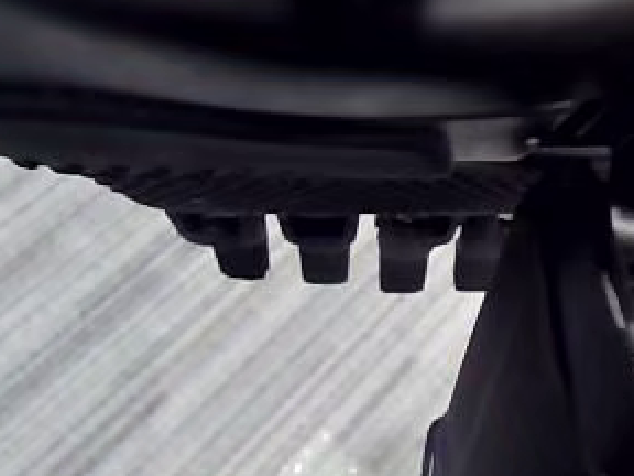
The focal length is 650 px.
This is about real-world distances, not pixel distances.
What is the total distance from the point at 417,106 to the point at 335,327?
1.873 ft

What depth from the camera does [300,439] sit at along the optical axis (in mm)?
584

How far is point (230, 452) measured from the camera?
57.5cm

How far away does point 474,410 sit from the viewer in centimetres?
7.2

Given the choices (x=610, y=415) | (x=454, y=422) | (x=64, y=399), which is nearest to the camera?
(x=610, y=415)

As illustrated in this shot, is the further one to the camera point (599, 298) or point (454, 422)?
point (454, 422)

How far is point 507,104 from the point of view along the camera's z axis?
5.6 centimetres

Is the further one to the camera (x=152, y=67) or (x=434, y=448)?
(x=434, y=448)

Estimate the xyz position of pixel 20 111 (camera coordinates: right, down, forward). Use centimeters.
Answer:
(-2.6, -1.1, 6.3)

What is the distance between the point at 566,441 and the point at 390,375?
56.8 cm

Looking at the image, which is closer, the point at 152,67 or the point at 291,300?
the point at 152,67

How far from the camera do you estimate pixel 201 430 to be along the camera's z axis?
57.9cm

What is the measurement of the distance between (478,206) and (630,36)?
0.037 metres

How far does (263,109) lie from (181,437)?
0.562 meters

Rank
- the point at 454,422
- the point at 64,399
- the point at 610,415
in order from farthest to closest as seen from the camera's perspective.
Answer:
1. the point at 64,399
2. the point at 454,422
3. the point at 610,415

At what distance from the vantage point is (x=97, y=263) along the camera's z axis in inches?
24.26

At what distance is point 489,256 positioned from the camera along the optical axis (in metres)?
0.121

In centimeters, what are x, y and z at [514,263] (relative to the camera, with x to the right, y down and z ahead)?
(2.1, 0.3, 6.8)

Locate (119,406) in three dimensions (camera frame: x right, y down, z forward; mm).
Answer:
(-174, 150, 579)

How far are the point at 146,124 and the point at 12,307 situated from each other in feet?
1.950

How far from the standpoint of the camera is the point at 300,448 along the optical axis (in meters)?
0.582

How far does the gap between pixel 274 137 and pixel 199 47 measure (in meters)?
0.012

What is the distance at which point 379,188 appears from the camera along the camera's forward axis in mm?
80
